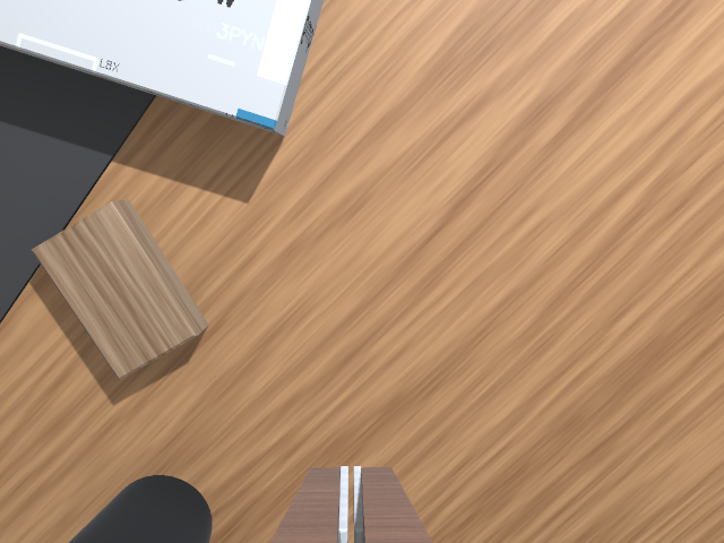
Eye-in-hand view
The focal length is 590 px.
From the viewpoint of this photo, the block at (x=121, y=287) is 10 inches away.
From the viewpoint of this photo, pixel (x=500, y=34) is 10 inches away.
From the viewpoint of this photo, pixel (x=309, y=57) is 10 inches away.
